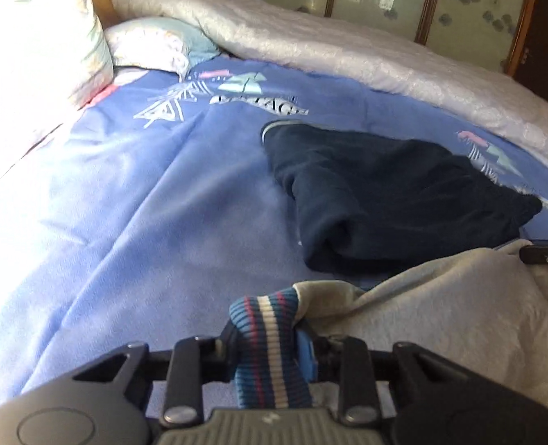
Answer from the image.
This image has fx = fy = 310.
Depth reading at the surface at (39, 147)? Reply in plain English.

Roughly 33.5 centimetres from the viewpoint.

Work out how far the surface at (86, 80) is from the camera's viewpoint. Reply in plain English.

Maybe 40.9 centimetres.

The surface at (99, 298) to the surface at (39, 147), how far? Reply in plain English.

Close to 30.6 centimetres.

